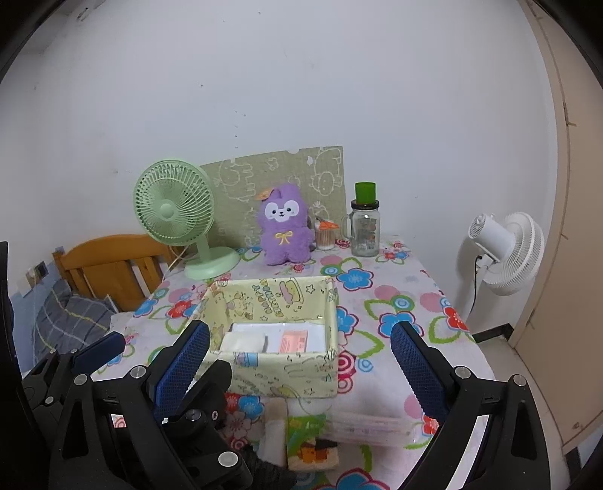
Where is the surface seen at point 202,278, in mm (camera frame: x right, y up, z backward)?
(-259, -54, -581)

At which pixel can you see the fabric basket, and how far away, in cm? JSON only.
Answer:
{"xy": [285, 381], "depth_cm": 24.0}

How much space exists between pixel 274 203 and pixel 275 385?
471 mm

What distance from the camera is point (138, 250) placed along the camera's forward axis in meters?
0.719

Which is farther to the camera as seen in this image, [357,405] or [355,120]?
[355,120]

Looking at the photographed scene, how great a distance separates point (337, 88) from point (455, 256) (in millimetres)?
703

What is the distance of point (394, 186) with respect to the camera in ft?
2.098

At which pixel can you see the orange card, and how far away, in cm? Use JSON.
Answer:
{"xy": [295, 340], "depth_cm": 34.0}

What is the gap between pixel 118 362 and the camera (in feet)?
1.042

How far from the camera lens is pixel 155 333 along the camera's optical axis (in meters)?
0.397

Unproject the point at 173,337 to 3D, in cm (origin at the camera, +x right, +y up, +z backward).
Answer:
(-24.6, -15.5, -38.6)

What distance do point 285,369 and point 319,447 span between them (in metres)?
0.098

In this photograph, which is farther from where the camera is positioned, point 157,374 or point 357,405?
point 357,405

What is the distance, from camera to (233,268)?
0.619 m

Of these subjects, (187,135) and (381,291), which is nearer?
(381,291)

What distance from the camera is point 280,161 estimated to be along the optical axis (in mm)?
622

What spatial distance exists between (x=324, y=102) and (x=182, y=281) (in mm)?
635

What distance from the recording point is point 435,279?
2.553 feet

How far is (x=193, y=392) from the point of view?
0.087 meters
